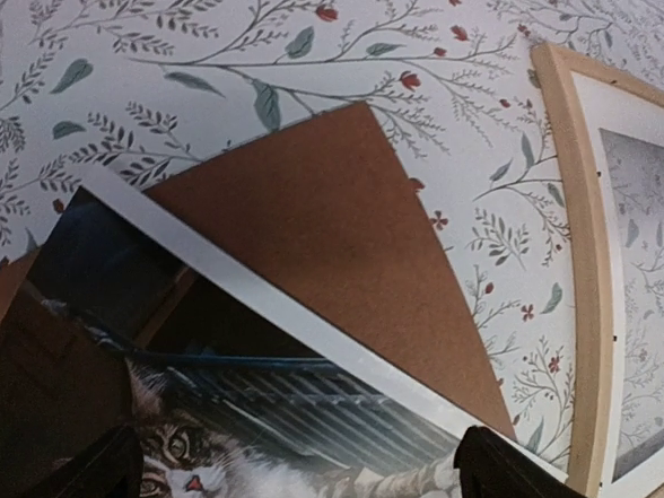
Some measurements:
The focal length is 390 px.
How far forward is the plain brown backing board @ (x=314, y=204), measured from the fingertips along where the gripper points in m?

0.142 metres

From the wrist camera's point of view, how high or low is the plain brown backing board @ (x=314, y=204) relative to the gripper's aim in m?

0.023 metres up

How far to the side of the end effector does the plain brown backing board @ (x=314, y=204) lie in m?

0.007 metres to the right

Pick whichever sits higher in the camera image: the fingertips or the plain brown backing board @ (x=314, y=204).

the plain brown backing board @ (x=314, y=204)

